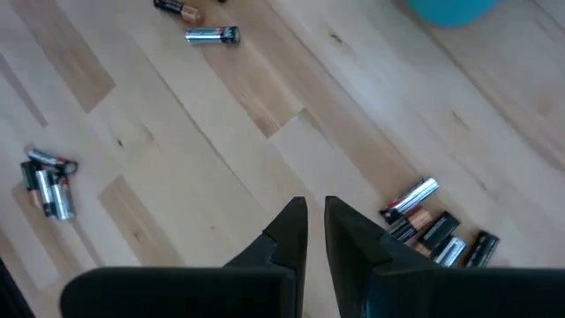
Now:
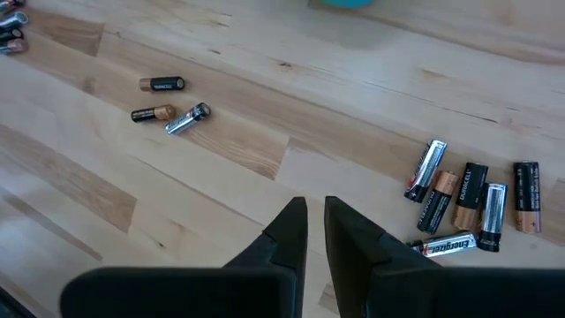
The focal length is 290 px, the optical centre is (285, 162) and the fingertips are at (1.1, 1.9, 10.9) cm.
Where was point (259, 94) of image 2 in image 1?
[295, 51]
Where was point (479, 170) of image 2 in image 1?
[452, 222]
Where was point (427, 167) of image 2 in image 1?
[412, 198]
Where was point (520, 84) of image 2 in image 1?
[523, 168]
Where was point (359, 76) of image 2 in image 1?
[395, 86]
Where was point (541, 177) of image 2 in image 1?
[495, 252]
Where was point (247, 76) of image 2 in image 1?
[294, 27]
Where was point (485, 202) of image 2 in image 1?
[442, 250]
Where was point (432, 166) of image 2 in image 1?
[416, 199]
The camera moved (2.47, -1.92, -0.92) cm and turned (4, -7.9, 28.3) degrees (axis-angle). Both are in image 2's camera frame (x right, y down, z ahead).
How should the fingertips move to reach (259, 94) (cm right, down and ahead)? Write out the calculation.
Same point in image 1: (295, 51)
Lens distortion: small
Corrected for the turn = (295, 51) rotated by (-4, 7.9, -28.3) degrees = (285, 71)
Shift in x = 285 − 259 = 26 px
Pixels from centre = 285 − 285 = 0 px
Depth = (focal length × move right − pixels from centre × move ahead) / shift = (290 × 2.47 − 0 × (-0.92)) / 26 = (716.3 − 0) / 26 = 716.3 / 26 = 27.5 cm
Right of the camera = (x − centre x) × depth / focal length = (259 − 285) × 27.5 / 290 = -2.5 cm
Down from the camera = (y − centre y) × depth / focal length = (94 − 162) × 27.5 / 290 = -6.4 cm
From the fingertips = (right, down, depth) − fingertips = (-2.5, -6.4, 27.5) − (1.1, 1.9, 10.9) = (-3.6, -8.3, 16.6) cm
Between the fingers? no
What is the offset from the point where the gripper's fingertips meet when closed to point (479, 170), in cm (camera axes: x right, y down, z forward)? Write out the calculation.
Same point in image 1: (452, 222)
Lens distortion: small
Corrected for the turn = (452, 222) rotated by (-4, 7.9, -28.3) degrees = (525, 143)
Shift in x = 525 − 479 = 46 px
Pixels from centre = 525 − 285 = 240 px
Depth = (focal length × move right − pixels from centre × move ahead) / shift = (290 × 2.47 − 240 × (-0.92)) / 46 = (716.3 − (-220.8)) / 46 = 937.1 / 46 = 20.4 cm
Right of the camera ≈ 13.8 cm
Down from the camera ≈ 0.6 cm
From the fingertips = (right, down, depth) − fingertips = (13.8, 0.6, 20.4) − (1.1, 1.9, 10.9) = (12.7, -1.3, 9.5) cm
Between the fingers? no
